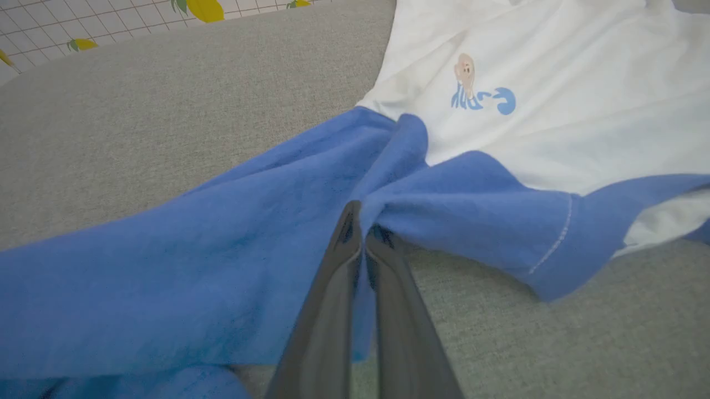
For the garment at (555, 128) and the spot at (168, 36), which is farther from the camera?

The spot at (168, 36).

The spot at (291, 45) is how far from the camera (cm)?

Estimated at 23.5 centimeters.

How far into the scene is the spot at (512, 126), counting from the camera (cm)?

15.5 centimeters.

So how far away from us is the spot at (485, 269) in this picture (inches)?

Around 4.9 inches.

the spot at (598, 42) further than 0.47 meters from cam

No.

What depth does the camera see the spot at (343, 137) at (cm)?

Around 16.0 centimeters.

